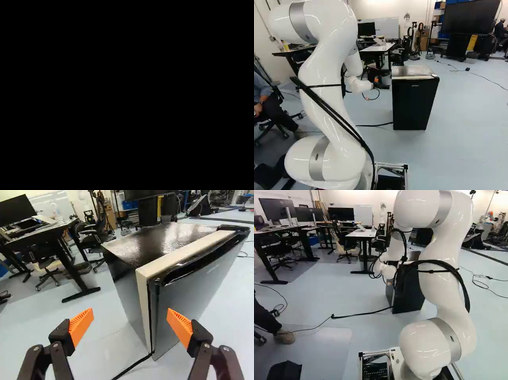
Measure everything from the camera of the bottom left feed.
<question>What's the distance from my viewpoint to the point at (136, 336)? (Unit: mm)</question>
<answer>886 mm.</answer>
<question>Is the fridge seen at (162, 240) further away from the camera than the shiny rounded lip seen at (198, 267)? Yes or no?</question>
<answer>Yes.</answer>
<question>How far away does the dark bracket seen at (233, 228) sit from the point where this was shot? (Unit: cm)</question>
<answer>34.4 cm.</answer>
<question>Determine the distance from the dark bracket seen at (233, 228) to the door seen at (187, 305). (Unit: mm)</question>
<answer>347 mm.</answer>
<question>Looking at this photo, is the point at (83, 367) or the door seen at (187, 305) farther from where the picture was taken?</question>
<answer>The point at (83, 367).</answer>
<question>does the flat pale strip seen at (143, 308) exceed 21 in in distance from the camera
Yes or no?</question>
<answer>No.</answer>
